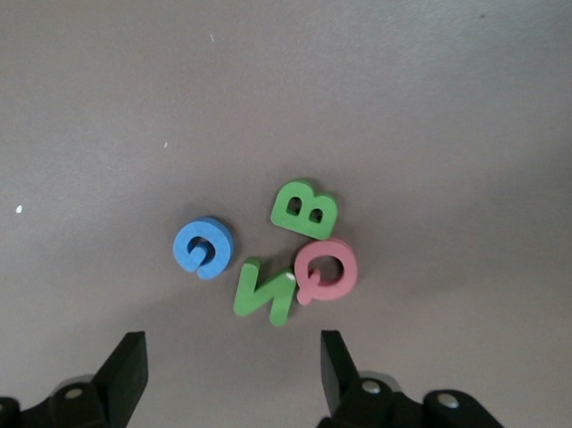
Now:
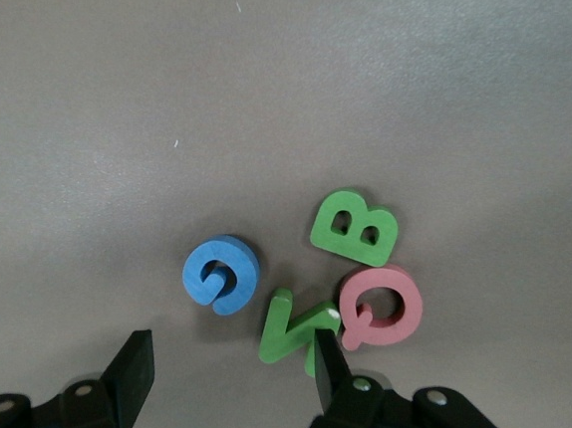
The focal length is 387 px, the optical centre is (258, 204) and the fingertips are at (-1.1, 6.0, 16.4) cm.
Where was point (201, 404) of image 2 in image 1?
[191, 351]
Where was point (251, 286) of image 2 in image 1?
[227, 256]
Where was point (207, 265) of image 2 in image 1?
[192, 240]
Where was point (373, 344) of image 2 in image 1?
[321, 300]
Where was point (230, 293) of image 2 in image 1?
[210, 262]
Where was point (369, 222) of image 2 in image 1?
[315, 205]
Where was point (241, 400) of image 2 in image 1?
[222, 346]
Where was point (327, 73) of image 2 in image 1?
[282, 89]
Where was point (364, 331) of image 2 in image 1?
[314, 290]
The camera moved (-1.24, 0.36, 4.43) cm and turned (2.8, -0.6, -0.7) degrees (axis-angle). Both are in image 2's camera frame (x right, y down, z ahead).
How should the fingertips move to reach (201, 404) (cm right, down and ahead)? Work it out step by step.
In image 1: (191, 351)
Lens distortion: small
Corrected for the turn = (191, 351) rotated by (-2.8, 0.6, 0.7) degrees = (192, 372)
Parallax in y = 372 − 404 = -32 px
Pixels from centre = 372 − 204 = 168 px
Depth = (focal length × move down − pixels from centre × move ahead) ÷ parallax = (387 × 0.36 − 168 × 4.43) ÷ (-32) = (139.32 − 744.24) ÷ (-32) = -604.92 ÷ (-32) = 18.9 cm
Right of the camera = (x − centre x) × depth ÷ focal length = (201 − 258) × 18.9 ÷ 387 = -2.8 cm
Down from the camera = (y − centre y) × depth ÷ focal length = (404 − 204) × 18.9 ÷ 387 = 9.8 cm
From the fingertips = (right, down, depth) − fingertips = (-2.8, 9.8, 18.9) − (-1.1, 6.0, 16.4) = (-1.7, 3.8, 2.5) cm
Would the fingertips close on that exact spot? no
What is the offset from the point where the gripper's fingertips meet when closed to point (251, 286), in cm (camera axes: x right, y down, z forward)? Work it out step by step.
In image 1: (227, 256)
Lens distortion: small
Corrected for the turn = (227, 256) rotated by (-2.8, 0.6, 0.7) degrees = (230, 275)
Parallax in x = 230 − 251 = -21 px
Pixels from centre = 230 − 258 = -28 px
Depth = (focal length × move right − pixels from centre × move ahead) ÷ parallax = (387 × (-1.24) − (-28) × 4.43) ÷ (-21) = (-479.88 − (-124.04)) ÷ (-21) = -355.84 ÷ (-21) = 16.9 cm
Right of the camera = (x − centre x) × depth ÷ focal length = (251 − 258) × 16.9 ÷ 387 = -0.3 cm
Down from the camera = (y − centre y) × depth ÷ focal length = (286 − 204) × 16.9 ÷ 387 = 3.6 cm
From the fingertips = (right, down, depth) − fingertips = (-0.3, 3.6, 16.9) − (-1.1, 6.0, 16.4) = (0.8, -2.4, 0.5) cm
Would the fingertips close on that exact spot? no
